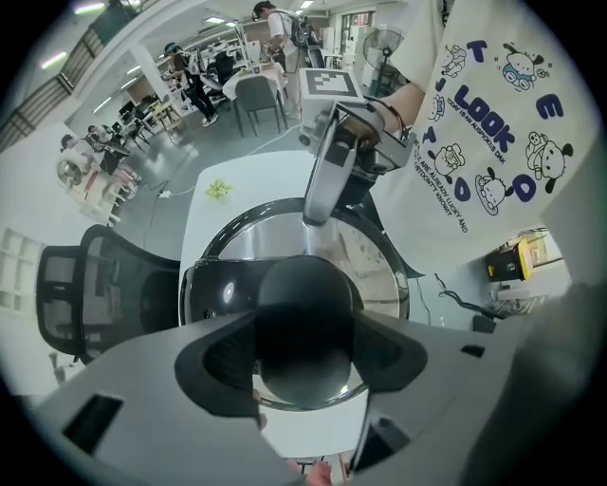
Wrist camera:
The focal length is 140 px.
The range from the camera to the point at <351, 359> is 4 inches.
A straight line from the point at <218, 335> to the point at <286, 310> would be 2 inches long.
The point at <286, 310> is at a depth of 4 inches.
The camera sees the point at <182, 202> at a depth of 66 inches.
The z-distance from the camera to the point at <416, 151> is 7 inches.
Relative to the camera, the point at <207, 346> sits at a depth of 2 inches.
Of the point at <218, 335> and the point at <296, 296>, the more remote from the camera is the point at <296, 296>.
